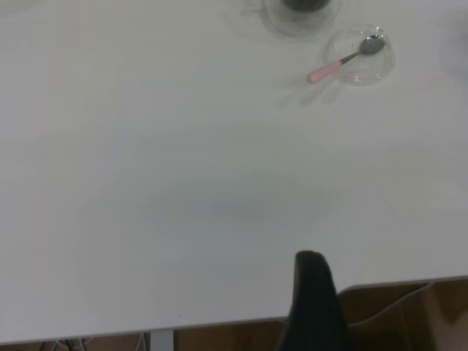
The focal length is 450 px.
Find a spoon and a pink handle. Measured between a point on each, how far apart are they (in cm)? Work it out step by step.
Spoon: pixel (373, 44), depth ≈ 58.5 cm
Pink handle: pixel (333, 67), depth ≈ 56.8 cm
Difference in the image plane ≈ 6.4 cm
Depth difference = 58.5 − 56.8 = 1.7 cm
Distance = √(difference in the image plane² + depth difference²) = √(6.4² + 1.7²) = 6.6 cm
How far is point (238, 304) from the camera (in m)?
0.452
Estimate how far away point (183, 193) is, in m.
0.506
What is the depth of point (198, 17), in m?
0.618
